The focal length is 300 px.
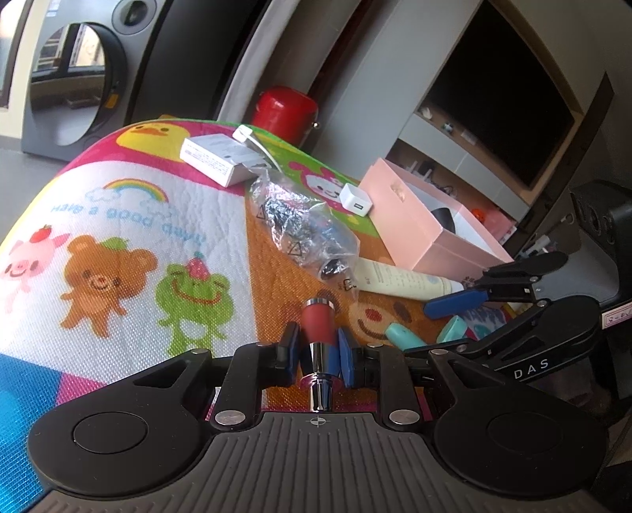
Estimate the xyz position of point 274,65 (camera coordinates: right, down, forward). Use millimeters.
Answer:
(-196, -925, 1182)

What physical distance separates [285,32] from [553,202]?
3142 millimetres

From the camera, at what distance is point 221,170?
0.869 ft

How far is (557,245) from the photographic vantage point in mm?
3061

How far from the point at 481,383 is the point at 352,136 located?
5.877 feet

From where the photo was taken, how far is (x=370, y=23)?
4.316ft

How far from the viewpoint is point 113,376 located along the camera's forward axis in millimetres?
98

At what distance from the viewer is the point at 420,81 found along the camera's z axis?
4.863 feet

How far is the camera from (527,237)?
2.730 metres

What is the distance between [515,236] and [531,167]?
31.56 inches

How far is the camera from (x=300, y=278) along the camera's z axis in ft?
0.723

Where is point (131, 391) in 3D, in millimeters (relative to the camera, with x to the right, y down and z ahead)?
(-49, 35, 61)

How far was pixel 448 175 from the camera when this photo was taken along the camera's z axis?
230.0 cm

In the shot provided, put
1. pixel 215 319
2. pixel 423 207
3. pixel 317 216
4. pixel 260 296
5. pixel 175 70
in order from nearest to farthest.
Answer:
1. pixel 215 319
2. pixel 260 296
3. pixel 317 216
4. pixel 423 207
5. pixel 175 70

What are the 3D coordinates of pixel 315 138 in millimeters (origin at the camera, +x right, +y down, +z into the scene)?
(0, -727, 1671)

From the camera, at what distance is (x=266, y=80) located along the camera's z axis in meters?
1.209

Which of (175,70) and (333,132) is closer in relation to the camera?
(175,70)

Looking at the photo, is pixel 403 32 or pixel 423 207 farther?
pixel 403 32

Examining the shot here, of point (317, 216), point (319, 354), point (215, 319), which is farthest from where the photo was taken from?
point (317, 216)

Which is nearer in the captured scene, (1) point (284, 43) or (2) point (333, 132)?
(1) point (284, 43)

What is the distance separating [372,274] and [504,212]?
2873 mm

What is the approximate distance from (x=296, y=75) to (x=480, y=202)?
2118mm

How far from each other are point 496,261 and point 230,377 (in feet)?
1.083
